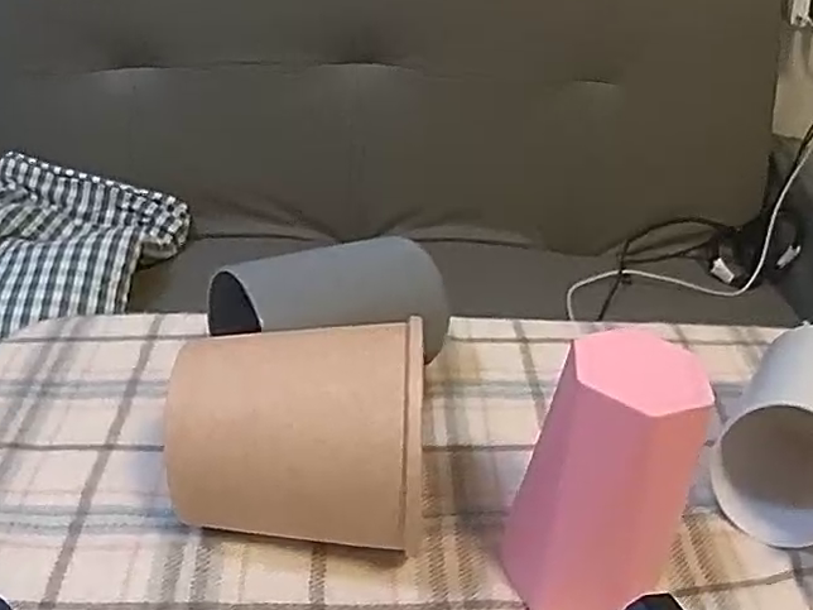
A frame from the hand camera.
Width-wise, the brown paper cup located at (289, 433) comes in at 8.7 cm.
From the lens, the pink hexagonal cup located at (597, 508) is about 24.2 cm away.
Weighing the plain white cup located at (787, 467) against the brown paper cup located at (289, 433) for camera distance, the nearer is the brown paper cup.
